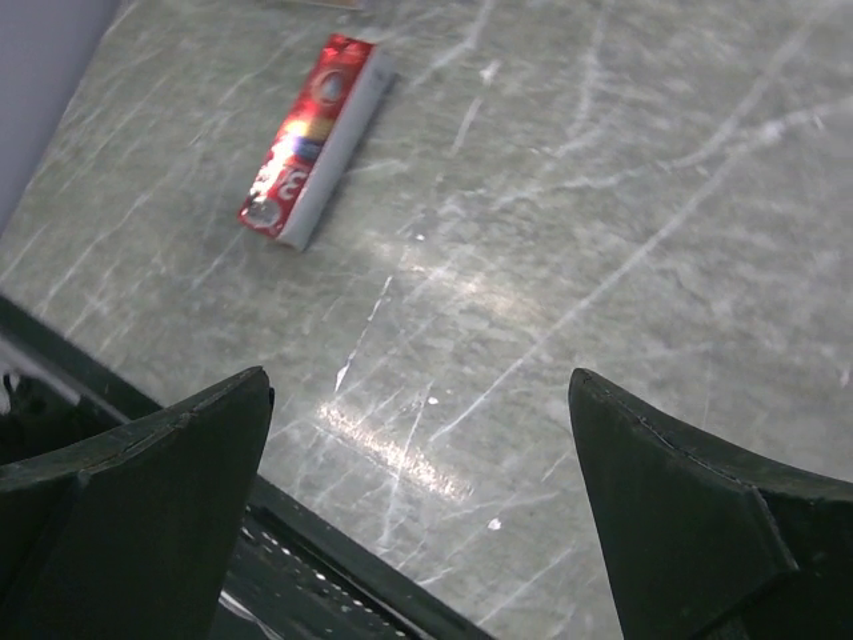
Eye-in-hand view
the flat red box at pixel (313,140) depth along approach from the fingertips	34.0 cm
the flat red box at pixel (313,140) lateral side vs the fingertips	Left
